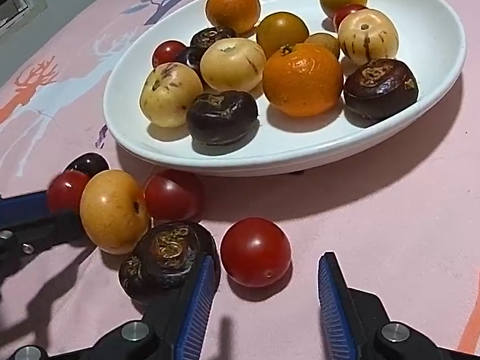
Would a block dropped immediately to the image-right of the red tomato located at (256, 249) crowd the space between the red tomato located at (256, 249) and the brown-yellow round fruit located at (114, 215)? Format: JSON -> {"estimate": "no"}
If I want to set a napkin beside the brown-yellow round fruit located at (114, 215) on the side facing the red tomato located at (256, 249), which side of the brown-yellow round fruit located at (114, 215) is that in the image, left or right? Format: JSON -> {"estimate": "right"}
